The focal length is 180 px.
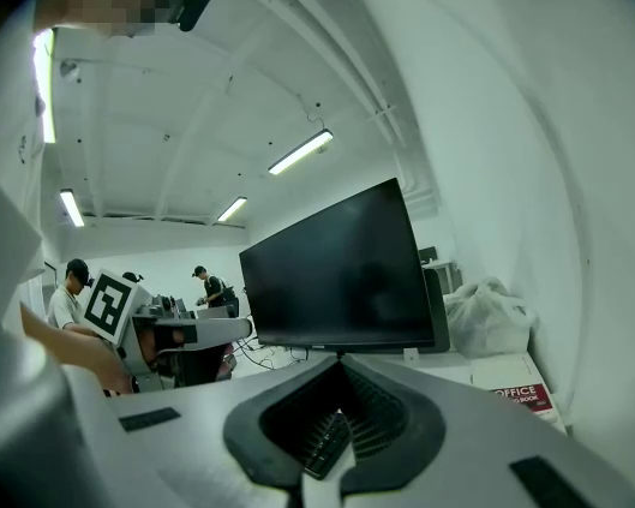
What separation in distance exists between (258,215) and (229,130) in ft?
8.124

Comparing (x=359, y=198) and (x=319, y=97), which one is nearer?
(x=359, y=198)

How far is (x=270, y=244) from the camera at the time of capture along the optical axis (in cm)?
55.5

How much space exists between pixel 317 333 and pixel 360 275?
0.208m

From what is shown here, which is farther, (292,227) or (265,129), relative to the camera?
(265,129)

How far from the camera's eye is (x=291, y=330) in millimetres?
524

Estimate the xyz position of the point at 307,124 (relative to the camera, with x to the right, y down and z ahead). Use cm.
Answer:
(-19.0, -191.9, 240.1)

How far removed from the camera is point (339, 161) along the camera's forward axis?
3.101 m

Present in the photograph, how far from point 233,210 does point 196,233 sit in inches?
63.12

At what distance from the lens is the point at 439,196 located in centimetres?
234.4

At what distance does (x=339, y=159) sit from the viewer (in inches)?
121.93

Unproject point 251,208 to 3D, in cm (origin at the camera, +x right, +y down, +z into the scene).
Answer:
(-172.7, -118.1, 462.2)

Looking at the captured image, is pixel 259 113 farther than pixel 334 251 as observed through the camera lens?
Yes

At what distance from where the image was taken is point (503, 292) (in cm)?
33.5

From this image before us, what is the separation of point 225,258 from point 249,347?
169.64 inches

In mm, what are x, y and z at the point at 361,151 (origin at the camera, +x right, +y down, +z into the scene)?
(718, -1760, 2822)

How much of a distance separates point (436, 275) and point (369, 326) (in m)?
0.197

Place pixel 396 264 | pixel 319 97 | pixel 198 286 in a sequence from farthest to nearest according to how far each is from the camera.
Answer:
1. pixel 198 286
2. pixel 319 97
3. pixel 396 264

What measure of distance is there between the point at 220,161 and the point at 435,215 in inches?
144.89

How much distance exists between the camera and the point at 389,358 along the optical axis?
455 mm

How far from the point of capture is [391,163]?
2.562m

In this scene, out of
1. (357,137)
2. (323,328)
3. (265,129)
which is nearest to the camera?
(323,328)

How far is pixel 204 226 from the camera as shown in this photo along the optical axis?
447.3 cm
